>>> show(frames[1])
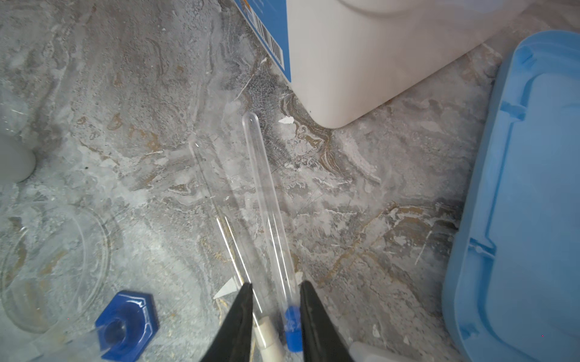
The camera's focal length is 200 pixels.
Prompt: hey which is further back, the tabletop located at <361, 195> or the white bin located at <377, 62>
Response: the tabletop

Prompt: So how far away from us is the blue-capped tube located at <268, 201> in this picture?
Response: 15.9 centimetres

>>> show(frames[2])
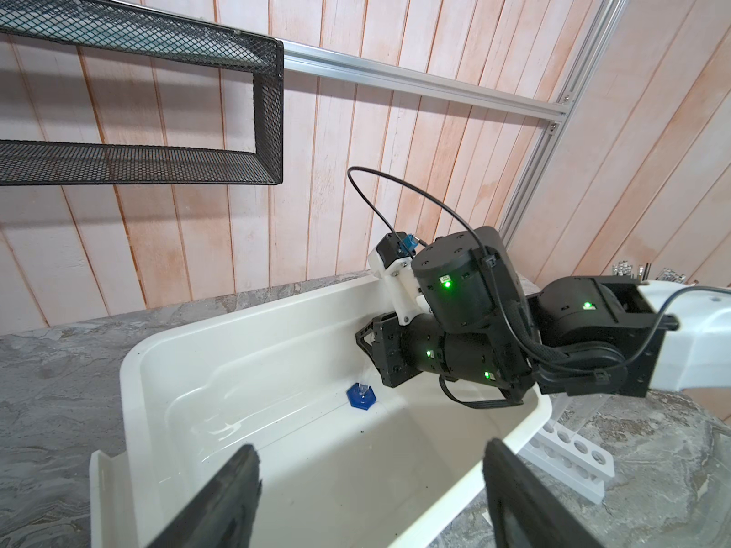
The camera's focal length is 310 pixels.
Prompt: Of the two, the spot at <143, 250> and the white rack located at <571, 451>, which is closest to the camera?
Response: the white rack located at <571, 451>

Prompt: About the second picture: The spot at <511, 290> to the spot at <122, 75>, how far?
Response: 48.1 centimetres

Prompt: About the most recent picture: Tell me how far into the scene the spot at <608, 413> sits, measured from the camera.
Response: 51.8 centimetres

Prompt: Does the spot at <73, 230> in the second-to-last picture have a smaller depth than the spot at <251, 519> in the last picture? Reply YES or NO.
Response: NO

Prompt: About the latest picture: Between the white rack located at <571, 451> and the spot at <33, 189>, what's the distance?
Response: 74.4 centimetres

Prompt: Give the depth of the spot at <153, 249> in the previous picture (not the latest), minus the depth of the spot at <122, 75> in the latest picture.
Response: -21.8 centimetres

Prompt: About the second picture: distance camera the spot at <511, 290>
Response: 22.2 centimetres

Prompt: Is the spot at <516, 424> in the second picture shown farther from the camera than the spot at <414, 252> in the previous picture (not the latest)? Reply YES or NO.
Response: YES

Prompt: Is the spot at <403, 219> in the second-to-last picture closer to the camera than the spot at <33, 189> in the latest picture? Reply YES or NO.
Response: YES

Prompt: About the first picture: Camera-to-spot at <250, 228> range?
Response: 15.5 centimetres

